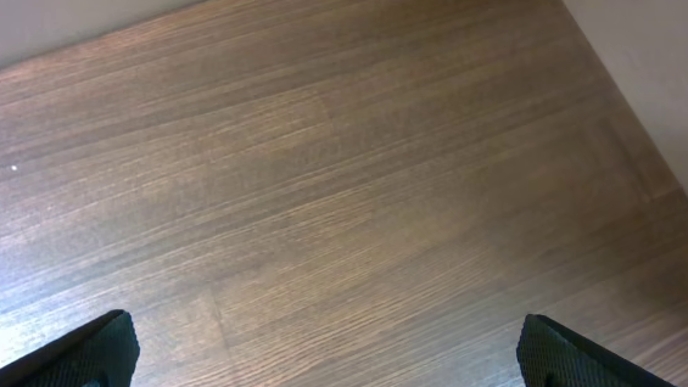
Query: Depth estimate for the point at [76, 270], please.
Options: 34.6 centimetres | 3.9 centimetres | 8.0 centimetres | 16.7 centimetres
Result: 34.6 centimetres
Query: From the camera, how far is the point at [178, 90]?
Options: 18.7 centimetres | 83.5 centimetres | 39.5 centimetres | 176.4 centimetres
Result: 39.5 centimetres
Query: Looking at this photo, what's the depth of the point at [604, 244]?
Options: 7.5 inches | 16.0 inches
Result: 16.0 inches
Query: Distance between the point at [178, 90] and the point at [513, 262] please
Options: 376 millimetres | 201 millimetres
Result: 376 millimetres
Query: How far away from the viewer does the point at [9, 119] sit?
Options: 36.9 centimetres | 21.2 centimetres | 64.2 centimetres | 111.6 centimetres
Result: 36.9 centimetres
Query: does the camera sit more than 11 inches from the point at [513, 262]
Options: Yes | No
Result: Yes
